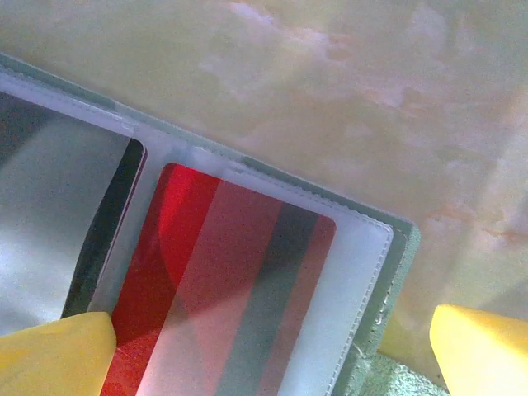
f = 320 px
Compute the distance from the fingertips to the dark card at (x=58, y=223).
a. 3 inches
b. 2 inches
a
Robot, is the slate grey card holder at (x=398, y=273) under 3 inches from your finger tips?
a. No
b. Yes
b
Check whether the end effector's approach axis comes within 0.42 inches of the red card at (x=206, y=289).
a. Yes
b. No
b
